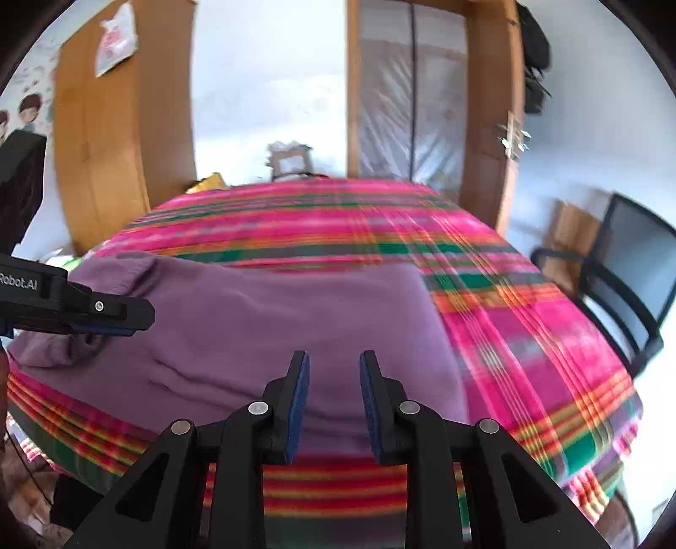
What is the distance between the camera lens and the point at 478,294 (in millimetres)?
227

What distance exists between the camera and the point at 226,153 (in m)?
1.315

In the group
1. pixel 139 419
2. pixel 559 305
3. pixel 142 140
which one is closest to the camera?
pixel 139 419

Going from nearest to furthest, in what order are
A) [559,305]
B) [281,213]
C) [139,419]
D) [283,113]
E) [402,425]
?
1. [402,425]
2. [139,419]
3. [559,305]
4. [281,213]
5. [283,113]

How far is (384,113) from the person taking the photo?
1.421m

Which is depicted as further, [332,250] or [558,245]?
[558,245]

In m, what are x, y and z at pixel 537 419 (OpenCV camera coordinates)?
(0.126, 0.081, 0.113)

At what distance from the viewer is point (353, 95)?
1145 millimetres

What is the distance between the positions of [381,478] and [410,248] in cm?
26.0

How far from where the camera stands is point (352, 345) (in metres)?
0.151

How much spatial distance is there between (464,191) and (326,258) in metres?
1.694

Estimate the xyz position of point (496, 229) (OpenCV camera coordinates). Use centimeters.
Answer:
(60.3, -23.3, 84.4)

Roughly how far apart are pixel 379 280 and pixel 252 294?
98 millimetres

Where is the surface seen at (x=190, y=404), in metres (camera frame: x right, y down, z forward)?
(-0.085, 0.066, 0.122)

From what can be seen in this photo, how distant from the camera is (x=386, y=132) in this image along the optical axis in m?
1.495

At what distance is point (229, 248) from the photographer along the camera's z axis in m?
0.316

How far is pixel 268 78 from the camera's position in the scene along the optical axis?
107.1 centimetres

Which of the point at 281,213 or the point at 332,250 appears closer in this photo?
the point at 332,250

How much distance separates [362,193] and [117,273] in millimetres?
486

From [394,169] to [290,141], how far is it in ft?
2.462

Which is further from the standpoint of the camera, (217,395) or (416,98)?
(416,98)

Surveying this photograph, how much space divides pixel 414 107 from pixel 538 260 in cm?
135.0

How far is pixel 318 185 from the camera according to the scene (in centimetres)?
61.4
